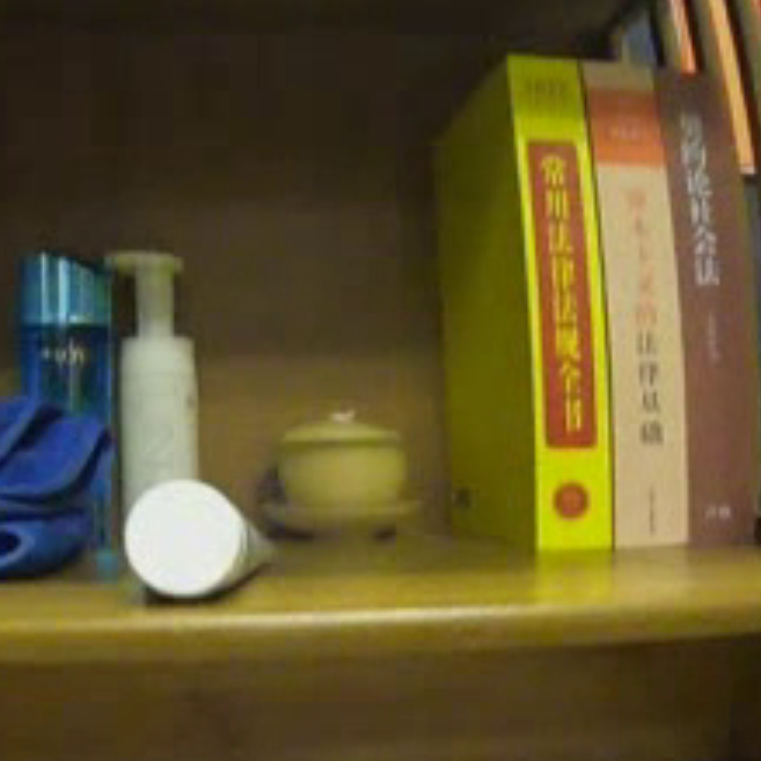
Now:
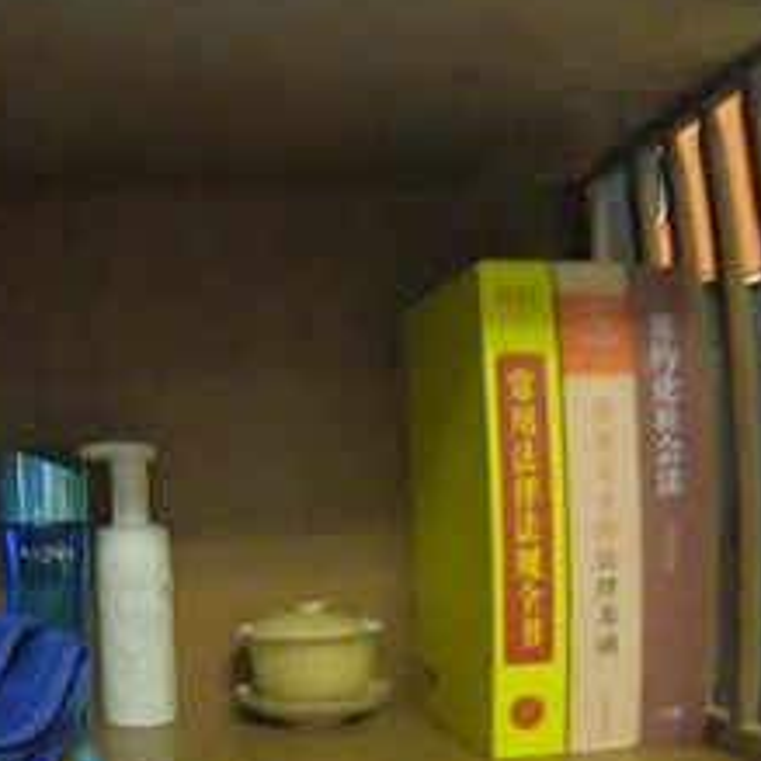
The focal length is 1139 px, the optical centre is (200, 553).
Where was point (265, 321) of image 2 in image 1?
[294, 151]
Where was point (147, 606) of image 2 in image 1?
[171, 414]
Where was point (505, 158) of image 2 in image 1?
[528, 1]
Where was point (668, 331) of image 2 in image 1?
[698, 130]
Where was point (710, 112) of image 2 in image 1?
out of view
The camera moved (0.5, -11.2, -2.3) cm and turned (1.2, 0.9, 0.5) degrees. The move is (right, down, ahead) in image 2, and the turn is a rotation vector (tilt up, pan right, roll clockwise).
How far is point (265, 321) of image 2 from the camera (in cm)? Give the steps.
In image 1: (294, 151)
Lens distortion: too large to triangulate
Depth ~ 73.0 cm
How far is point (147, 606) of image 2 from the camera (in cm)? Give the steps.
In image 1: (171, 414)
Lens distortion: too large to triangulate
Depth ~ 68.5 cm
